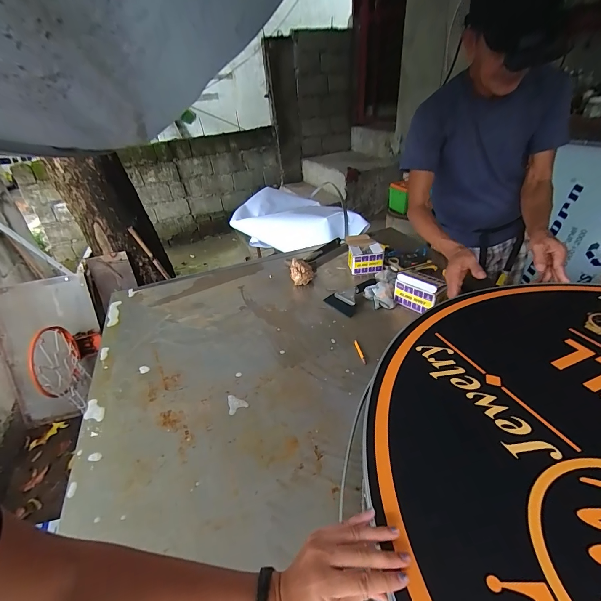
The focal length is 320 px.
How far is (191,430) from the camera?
662 millimetres

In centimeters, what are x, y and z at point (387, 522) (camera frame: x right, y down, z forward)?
(9.9, 25.1, 35.7)

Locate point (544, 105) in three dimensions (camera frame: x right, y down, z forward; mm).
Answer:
(668, -536, 866)

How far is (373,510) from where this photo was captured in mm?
361

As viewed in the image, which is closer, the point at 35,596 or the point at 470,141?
the point at 35,596

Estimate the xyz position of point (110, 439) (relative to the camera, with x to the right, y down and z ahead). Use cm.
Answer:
(-39.7, 29.1, 66.2)

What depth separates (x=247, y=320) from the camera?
982 mm

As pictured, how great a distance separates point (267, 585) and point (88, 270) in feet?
6.183

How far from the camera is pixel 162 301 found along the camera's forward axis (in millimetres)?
1121

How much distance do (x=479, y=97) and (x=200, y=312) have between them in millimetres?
1043

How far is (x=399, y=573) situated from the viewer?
1.035ft

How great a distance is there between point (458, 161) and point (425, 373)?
0.770 meters

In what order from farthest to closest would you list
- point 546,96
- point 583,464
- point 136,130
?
1. point 136,130
2. point 546,96
3. point 583,464

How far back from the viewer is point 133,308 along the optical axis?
1.093m

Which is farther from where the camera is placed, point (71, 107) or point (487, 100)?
point (487, 100)

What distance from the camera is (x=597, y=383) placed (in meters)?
0.496

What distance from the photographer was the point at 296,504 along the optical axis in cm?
53.0

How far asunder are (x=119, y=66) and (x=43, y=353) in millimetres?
1228

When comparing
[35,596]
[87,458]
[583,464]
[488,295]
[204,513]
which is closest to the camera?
[35,596]

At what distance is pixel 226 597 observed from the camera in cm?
33.0

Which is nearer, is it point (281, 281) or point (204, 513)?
point (204, 513)

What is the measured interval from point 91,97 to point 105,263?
4.038 feet

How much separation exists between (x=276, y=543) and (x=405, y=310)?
2.250 ft
